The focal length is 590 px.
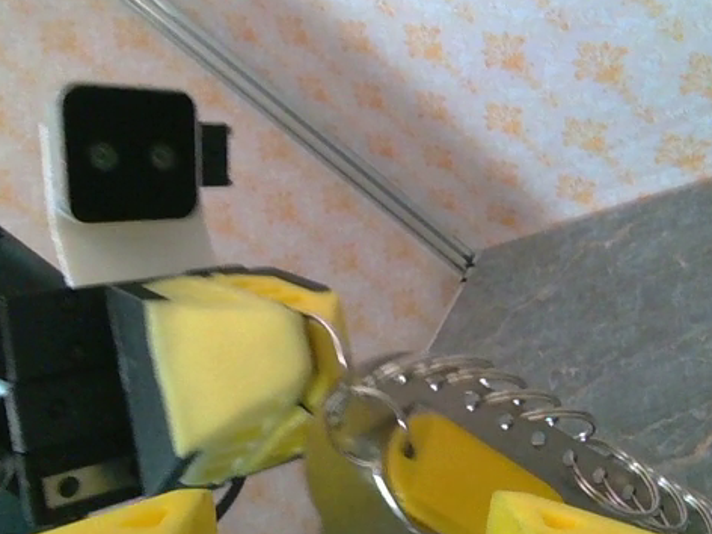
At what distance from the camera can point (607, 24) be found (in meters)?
0.52

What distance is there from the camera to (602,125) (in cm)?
60.6

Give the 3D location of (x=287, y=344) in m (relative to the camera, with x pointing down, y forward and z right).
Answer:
(0.017, 0.124, -0.015)

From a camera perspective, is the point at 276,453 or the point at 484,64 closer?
the point at 276,453

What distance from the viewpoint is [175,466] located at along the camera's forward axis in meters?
0.13

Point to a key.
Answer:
[466,486]

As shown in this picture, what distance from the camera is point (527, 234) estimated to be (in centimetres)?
82.2

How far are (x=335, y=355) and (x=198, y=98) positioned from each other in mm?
799

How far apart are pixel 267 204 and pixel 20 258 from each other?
2.109 feet

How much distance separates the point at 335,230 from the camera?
90.7cm

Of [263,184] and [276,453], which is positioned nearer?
[276,453]

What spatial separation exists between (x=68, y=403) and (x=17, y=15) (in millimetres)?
790

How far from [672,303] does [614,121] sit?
196 mm

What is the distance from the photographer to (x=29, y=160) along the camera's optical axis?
0.75 m

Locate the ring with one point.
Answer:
(368,424)

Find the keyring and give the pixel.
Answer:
(616,481)

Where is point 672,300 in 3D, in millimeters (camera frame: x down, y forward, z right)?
(30, 513, 276)

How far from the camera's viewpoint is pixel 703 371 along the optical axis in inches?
17.34

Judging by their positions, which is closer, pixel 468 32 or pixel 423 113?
pixel 468 32

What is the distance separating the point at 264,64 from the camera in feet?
2.75
